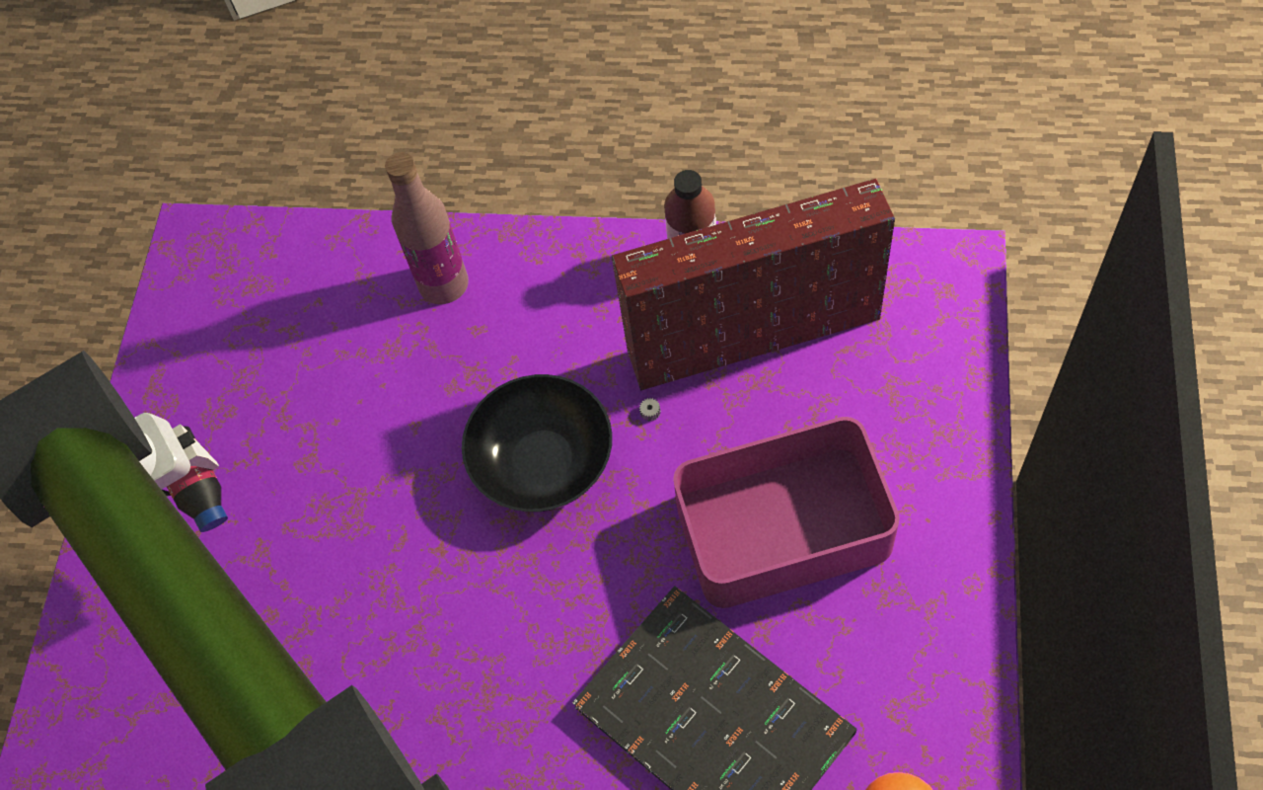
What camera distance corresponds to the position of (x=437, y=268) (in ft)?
5.227

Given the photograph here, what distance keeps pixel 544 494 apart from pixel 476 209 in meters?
1.170

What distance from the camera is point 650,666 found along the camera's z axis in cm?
142.1

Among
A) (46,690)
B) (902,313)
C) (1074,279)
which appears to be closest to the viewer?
(46,690)

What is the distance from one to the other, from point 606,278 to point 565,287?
1.90 inches

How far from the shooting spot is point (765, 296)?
148.6 centimetres

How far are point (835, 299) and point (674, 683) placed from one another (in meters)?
0.444

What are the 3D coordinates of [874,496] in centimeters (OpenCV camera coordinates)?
(25.4, 10.6, 148.8)

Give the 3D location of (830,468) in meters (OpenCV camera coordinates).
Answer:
(0.212, 0.079, 1.522)

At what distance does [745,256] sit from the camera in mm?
1420

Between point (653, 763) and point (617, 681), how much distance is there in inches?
3.51

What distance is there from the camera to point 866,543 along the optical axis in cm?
140.8

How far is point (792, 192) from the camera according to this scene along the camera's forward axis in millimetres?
2561

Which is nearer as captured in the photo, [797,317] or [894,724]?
[894,724]

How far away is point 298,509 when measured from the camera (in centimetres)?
155.3

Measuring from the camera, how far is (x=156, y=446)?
1271 millimetres

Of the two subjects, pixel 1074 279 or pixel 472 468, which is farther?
pixel 1074 279
